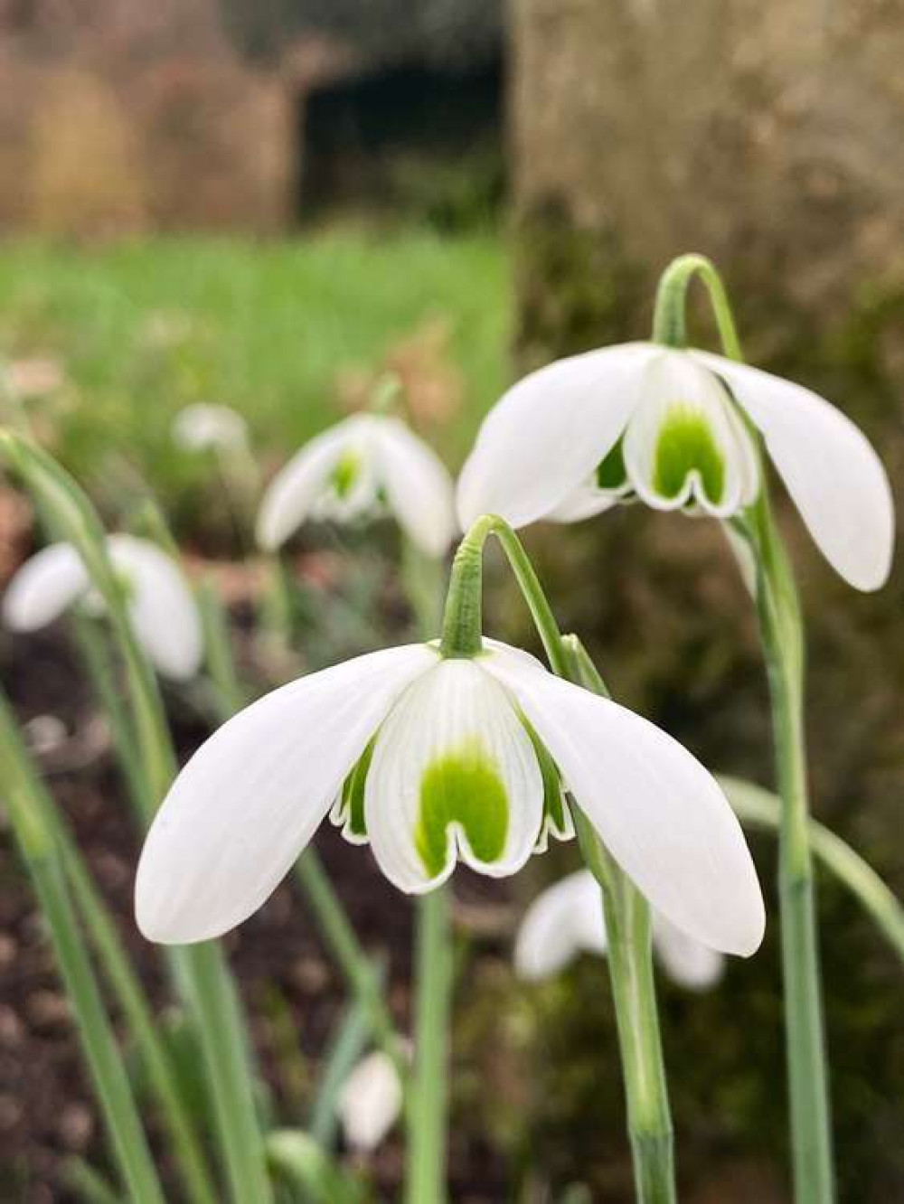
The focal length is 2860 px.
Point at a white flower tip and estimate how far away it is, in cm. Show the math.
Pixel: (370, 1102)
Opposite edges: (359, 1149), (381, 1051)
Apparent size = √((381 - 359)² + (1149 - 1051)²) = 100 px
Real size ≈ 1.5 cm
Depth = focal length · real size / apparent size = 2860 · 1.5 / 100 = 42.9 cm
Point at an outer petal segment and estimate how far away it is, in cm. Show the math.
Pixel: (646, 805)
Opposite edges: (497, 652), (759, 940)
Apparent size = √((759 - 497)² + (940 - 652)²) = 389 px
Real size ≈ 2.5 cm
Depth = focal length · real size / apparent size = 2860 · 2.5 / 389 = 18.4 cm
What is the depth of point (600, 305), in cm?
40.6
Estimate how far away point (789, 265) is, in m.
0.38
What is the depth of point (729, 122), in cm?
37.3
